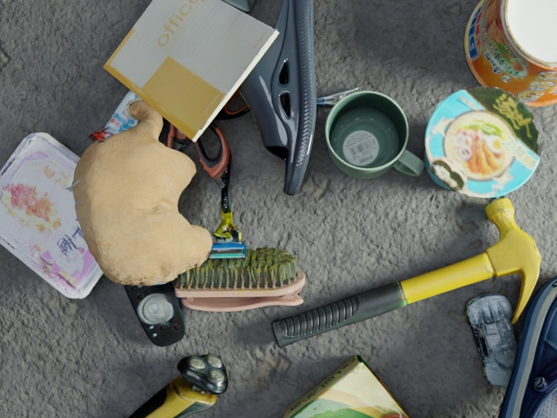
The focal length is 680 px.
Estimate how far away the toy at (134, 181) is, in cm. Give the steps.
Edges: (96, 142), (175, 279)
Real size across the view ≈ 17.2 cm
Apparent size = √((175 - 96)² + (279 - 142)²) = 158 px
Distance from the camera = focal length · real size / apparent size = 680 · 17.2 / 158 = 74.0 cm
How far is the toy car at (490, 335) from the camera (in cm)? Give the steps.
Edges: (487, 294), (499, 387)
Real size across the view ≈ 10.2 cm
Apparent size = √((499 - 487)² + (387 - 294)²) = 94 px
Distance from the camera = focal length · real size / apparent size = 680 · 10.2 / 94 = 73.8 cm
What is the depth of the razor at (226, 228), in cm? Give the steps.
Edges: (230, 156), (214, 259)
Real size across the view ≈ 12.1 cm
Apparent size = √((230 - 214)² + (259 - 156)²) = 104 px
Distance from the camera = focal length · real size / apparent size = 680 · 12.1 / 104 = 79.1 cm
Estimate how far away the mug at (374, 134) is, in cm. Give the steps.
Edges: (332, 107), (422, 172)
Real size across the view ≈ 12.0 cm
Apparent size = √((422 - 332)² + (172 - 107)²) = 111 px
Distance from the camera = focal length · real size / apparent size = 680 · 12.0 / 111 = 73.5 cm
